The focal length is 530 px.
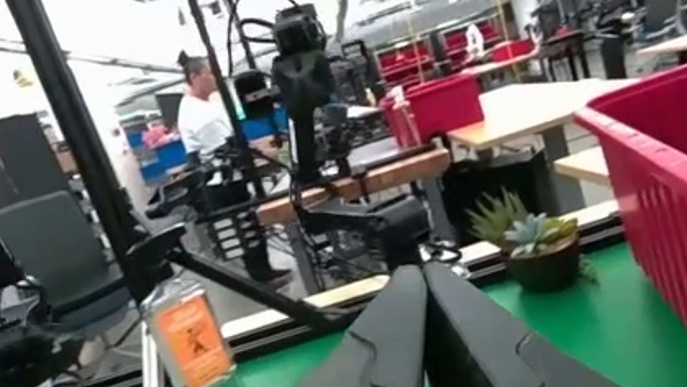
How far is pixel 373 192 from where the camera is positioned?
2.113 metres

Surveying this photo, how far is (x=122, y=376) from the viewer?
0.854 meters

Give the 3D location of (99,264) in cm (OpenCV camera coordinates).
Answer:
(-154.5, 45.4, 339.7)

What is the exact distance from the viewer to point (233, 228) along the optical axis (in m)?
2.312

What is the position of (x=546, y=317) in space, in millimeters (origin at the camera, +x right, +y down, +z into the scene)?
(244, 148, 622)

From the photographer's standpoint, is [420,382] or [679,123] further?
[679,123]

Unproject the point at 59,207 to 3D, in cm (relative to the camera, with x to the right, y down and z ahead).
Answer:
(-183.3, 9.3, 348.6)

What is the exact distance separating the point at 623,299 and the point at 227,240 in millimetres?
1896

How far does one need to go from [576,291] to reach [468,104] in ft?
5.876

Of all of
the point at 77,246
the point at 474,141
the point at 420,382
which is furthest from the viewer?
the point at 77,246

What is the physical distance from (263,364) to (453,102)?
5.878 feet

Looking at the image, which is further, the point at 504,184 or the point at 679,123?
the point at 504,184

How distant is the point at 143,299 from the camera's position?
29.29 inches

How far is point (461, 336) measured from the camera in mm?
74

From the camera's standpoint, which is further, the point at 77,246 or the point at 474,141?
the point at 77,246

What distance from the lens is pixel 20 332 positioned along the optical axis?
0.827 metres

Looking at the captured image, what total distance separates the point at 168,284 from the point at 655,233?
602mm

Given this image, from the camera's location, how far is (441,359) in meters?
0.085

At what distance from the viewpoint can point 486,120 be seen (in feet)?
7.939

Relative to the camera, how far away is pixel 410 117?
2.279 m

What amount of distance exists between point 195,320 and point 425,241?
347 mm

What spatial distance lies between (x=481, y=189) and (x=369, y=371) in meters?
2.351

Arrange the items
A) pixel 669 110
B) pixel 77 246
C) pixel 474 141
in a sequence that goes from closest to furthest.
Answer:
pixel 669 110 → pixel 474 141 → pixel 77 246
